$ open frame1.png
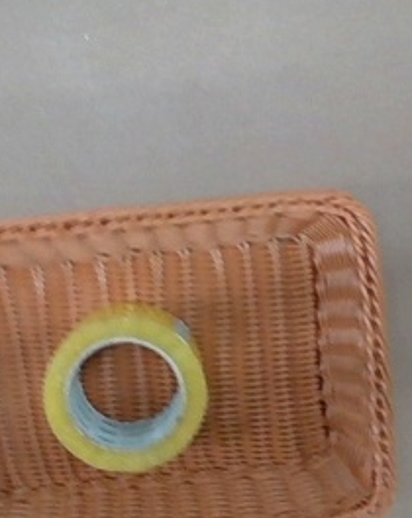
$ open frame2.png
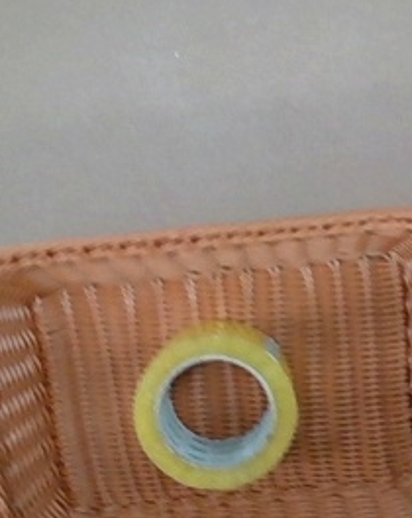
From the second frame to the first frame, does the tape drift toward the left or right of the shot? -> left
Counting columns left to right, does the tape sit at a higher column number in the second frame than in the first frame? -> yes
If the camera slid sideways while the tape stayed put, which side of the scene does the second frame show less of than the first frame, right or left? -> right
